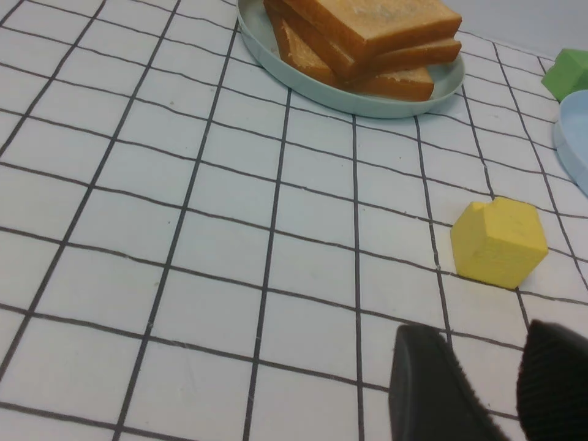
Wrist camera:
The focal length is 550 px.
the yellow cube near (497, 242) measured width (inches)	2
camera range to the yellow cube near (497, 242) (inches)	11
